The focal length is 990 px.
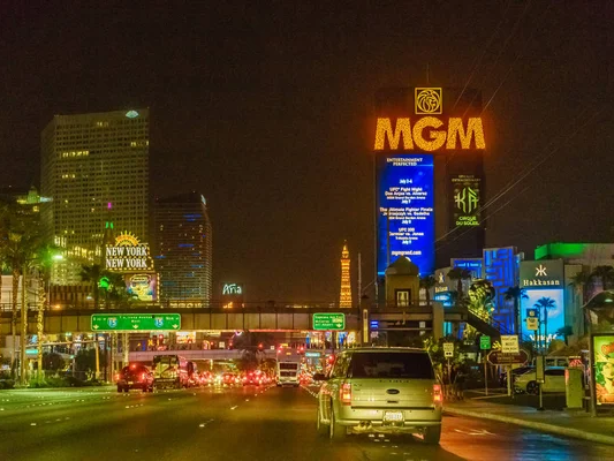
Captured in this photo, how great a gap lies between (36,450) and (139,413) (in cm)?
1392

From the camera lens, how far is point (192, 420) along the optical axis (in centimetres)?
2819

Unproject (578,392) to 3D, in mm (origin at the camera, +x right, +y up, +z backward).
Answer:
(8732, -5199, -31947)

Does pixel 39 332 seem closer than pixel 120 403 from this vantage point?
No

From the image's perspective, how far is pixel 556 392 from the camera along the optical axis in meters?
48.6

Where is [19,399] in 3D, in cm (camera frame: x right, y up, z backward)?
(-1392, -816, -4780)

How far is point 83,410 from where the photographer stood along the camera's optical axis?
111 feet

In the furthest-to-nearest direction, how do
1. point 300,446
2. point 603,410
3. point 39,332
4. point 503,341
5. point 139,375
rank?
point 39,332 > point 139,375 > point 503,341 > point 603,410 > point 300,446

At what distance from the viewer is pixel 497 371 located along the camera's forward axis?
75.0 meters

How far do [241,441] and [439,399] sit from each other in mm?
4179

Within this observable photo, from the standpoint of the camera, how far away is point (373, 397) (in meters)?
19.4

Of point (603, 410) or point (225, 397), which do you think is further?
point (225, 397)

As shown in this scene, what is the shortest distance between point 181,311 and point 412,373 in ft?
194

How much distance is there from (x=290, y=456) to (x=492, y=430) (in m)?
10.1

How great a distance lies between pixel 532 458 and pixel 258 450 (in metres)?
5.04

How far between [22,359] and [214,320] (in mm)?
14645

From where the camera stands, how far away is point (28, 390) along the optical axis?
66.8 metres

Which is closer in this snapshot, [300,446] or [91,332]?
[300,446]

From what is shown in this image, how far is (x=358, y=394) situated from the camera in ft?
63.6

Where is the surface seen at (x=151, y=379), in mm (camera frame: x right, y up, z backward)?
(-10584, -10153, -67399)

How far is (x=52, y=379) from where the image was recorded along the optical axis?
75.4 metres

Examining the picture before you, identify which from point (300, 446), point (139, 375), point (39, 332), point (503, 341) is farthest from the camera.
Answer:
point (39, 332)

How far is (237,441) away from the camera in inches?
803
